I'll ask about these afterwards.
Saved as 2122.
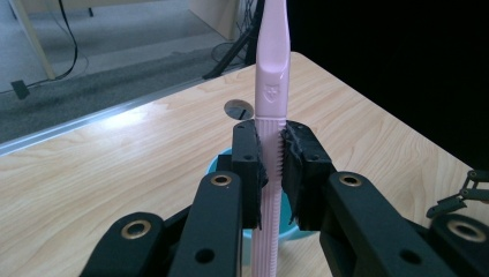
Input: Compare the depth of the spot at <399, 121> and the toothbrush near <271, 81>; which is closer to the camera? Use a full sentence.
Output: Of the spot at <399, 121> and the toothbrush near <271, 81>, the shallower in depth is the toothbrush near <271, 81>.
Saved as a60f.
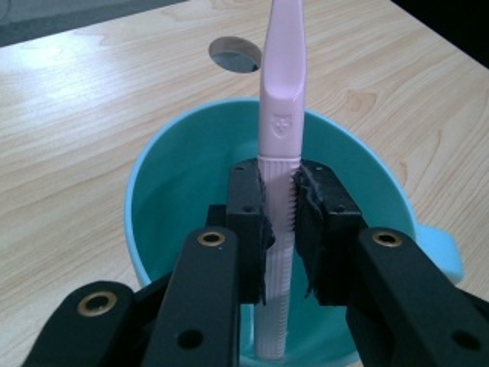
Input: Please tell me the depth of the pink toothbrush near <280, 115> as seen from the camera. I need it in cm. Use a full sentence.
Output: Looking through the camera, the pink toothbrush near <280, 115> is about 9.4 centimetres away.
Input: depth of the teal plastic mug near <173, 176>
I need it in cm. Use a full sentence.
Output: The teal plastic mug near <173, 176> is at a depth of 13.4 centimetres.
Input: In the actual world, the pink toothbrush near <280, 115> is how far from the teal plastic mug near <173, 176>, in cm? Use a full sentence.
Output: From the pink toothbrush near <280, 115> to the teal plastic mug near <173, 176> it is 5.8 centimetres.
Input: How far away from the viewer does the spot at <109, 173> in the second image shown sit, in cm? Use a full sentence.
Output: The camera sees the spot at <109, 173> in the second image shown at a depth of 20.6 centimetres.
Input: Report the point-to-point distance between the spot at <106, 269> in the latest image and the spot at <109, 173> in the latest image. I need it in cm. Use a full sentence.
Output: A straight line from the spot at <106, 269> in the latest image to the spot at <109, 173> in the latest image would be 6.2 centimetres long.
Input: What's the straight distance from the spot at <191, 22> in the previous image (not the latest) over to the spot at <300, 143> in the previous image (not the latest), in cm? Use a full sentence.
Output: Going straight from the spot at <191, 22> in the previous image (not the latest) to the spot at <300, 143> in the previous image (not the latest) covers 218.1 centimetres.
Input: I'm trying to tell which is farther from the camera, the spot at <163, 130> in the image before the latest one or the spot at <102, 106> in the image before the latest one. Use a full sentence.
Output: Comparing how far the spot at <163, 130> in the image before the latest one and the spot at <102, 106> in the image before the latest one are from the camera, the farther is the spot at <102, 106> in the image before the latest one.
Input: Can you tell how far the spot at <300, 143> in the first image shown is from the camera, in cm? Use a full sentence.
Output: In camera coordinates, the spot at <300, 143> in the first image shown has a depth of 8.7 centimetres.
